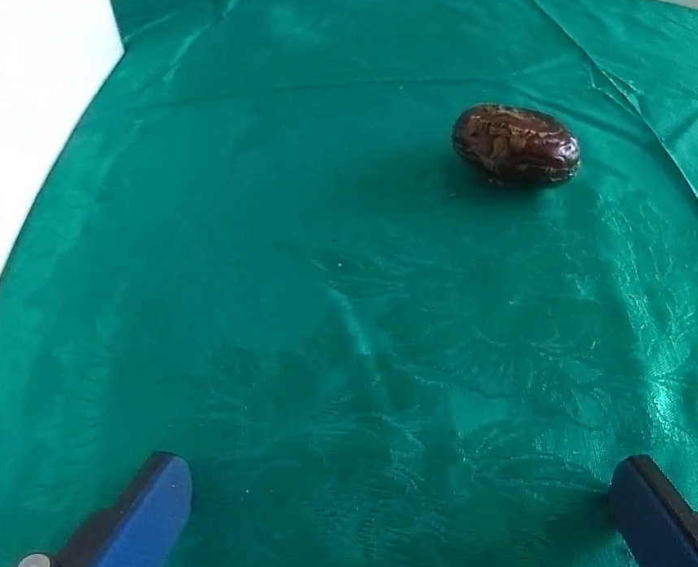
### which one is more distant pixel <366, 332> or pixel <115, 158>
pixel <115, 158>

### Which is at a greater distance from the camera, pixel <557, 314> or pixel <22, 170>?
pixel <22, 170>

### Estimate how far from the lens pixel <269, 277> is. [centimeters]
15.4 cm

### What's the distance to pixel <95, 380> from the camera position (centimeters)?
13.5 cm

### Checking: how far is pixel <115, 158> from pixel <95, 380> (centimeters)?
11.6 cm

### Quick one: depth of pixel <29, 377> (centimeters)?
13.7 cm

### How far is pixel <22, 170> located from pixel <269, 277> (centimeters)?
13.6 cm

